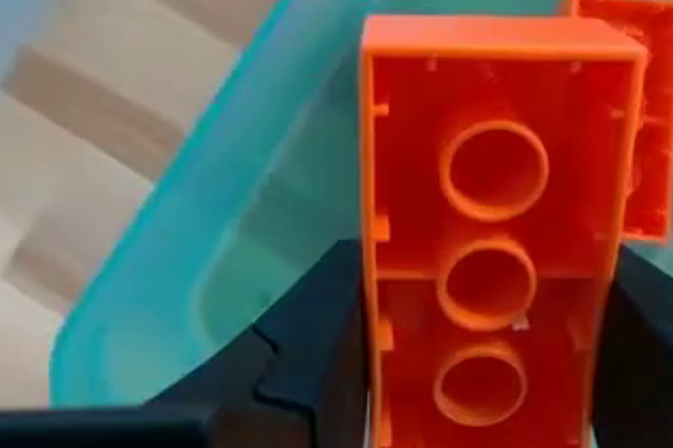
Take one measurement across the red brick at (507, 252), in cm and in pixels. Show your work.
True size ≈ 3.1 cm
Endpoints: (361, 252), (616, 252)
Size in the image = 616 - 361 = 255 px
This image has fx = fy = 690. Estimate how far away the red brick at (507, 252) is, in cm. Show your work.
Distance = focal length * true size / size in the image = 690 * 3.1 / 255 = 8.4 cm
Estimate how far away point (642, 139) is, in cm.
18.0
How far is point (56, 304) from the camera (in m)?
0.189
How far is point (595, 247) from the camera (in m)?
0.087
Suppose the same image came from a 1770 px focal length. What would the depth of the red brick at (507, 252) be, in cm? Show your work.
Distance = focal length * true size / size in the image = 1770 * 3.1 / 255 = 21.5 cm
